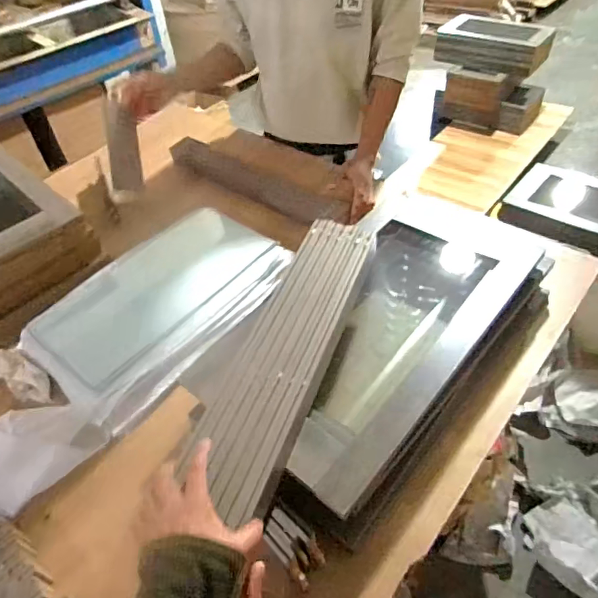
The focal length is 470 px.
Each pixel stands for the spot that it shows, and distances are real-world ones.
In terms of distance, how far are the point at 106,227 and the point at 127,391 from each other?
0.512 m

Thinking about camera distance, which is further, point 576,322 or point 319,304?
point 576,322

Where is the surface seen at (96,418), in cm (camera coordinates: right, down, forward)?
(-29.4, 17.3, 67.5)

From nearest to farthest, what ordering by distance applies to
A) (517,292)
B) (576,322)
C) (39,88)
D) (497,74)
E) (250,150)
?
1. (517,292)
2. (250,150)
3. (576,322)
4. (39,88)
5. (497,74)

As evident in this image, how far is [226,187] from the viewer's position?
1103 mm

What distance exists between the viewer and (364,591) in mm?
536

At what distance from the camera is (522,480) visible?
4.654 ft

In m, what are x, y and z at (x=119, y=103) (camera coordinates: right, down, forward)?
(-0.391, -0.425, 1.026)

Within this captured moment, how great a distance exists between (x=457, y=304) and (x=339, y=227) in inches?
8.87

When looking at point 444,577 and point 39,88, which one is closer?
point 444,577

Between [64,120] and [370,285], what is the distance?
2.077 metres

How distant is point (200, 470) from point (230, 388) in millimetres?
127

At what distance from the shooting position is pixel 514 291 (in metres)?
0.699

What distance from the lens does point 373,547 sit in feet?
1.816

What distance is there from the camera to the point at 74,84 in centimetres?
221.0

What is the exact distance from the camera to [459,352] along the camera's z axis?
25.14 inches

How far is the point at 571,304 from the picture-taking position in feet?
2.590

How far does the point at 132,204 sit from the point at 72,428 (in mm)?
567

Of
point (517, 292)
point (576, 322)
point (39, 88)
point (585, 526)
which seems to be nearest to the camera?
point (517, 292)

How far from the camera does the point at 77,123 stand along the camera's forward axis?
2.268 meters

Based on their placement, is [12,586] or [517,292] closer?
[12,586]

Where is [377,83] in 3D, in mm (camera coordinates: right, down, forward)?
(177, -486, 1073)

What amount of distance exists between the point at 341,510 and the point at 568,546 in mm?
1159
